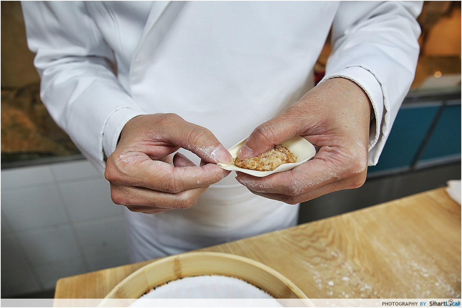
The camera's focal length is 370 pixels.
the dumpling wrapper observed depth ... 31.5 cm.
